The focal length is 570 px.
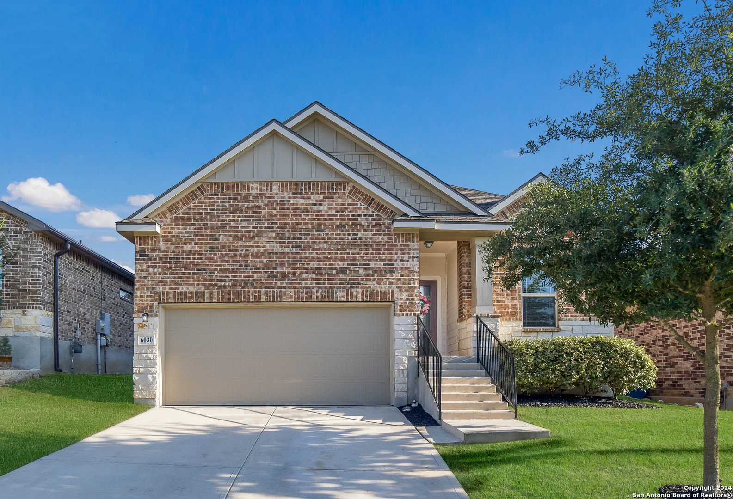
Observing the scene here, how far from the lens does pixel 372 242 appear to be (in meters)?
12.3

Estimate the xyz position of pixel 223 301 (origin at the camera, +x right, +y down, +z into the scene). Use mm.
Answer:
(-3039, 1113, 12000)

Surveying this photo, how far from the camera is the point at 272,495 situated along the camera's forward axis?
6.12 m

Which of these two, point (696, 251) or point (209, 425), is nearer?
point (696, 251)

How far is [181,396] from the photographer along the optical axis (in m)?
12.2

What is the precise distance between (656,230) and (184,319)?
9.75 metres

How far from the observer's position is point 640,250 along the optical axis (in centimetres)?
585

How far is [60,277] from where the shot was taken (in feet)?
52.2

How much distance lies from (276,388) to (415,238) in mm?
4431

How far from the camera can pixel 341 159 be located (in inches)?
579

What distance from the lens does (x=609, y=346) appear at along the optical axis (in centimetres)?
1208

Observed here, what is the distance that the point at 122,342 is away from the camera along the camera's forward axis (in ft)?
67.0

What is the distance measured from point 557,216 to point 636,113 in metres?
1.36

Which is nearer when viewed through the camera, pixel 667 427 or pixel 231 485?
pixel 231 485

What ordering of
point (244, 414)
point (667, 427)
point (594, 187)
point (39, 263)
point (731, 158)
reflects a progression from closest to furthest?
point (731, 158)
point (594, 187)
point (667, 427)
point (244, 414)
point (39, 263)

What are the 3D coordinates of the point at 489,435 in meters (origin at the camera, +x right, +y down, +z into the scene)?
(1.82, 2.76, 8.37)

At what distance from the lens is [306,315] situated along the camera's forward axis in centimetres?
1237

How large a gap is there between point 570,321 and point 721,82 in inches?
345

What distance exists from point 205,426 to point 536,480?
5761 mm

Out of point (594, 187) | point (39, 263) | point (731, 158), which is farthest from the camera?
point (39, 263)

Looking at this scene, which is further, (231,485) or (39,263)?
(39,263)

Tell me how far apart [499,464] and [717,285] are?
339 centimetres

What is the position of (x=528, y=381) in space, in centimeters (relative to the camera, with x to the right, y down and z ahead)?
(334, 273, 1167)
